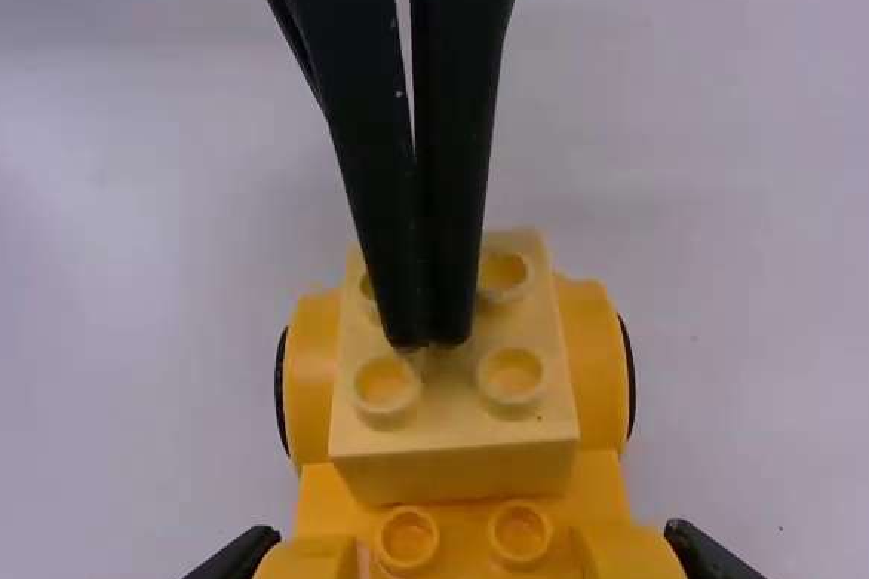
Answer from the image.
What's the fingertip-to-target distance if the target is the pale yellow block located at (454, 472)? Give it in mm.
About 21 mm.
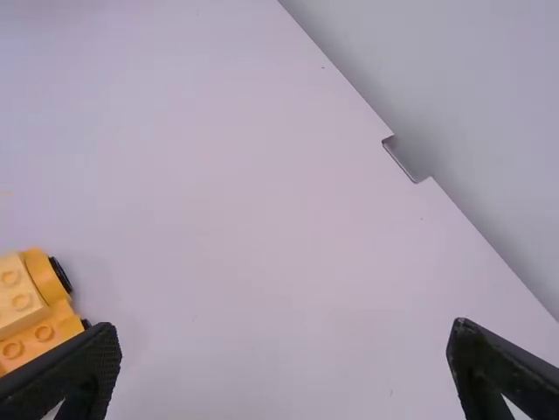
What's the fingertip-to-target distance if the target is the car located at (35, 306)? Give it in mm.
About 170 mm.
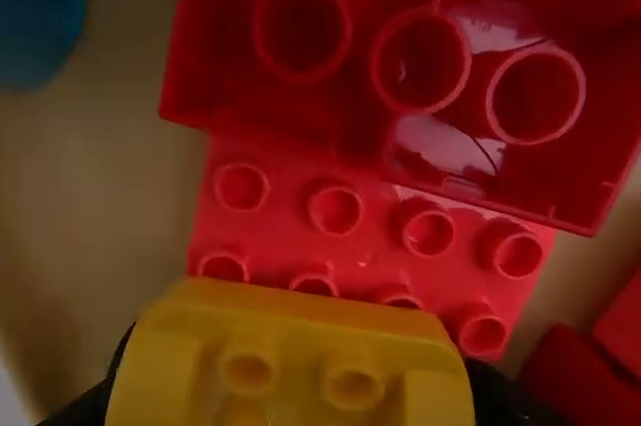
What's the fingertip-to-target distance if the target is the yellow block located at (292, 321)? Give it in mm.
About 35 mm.
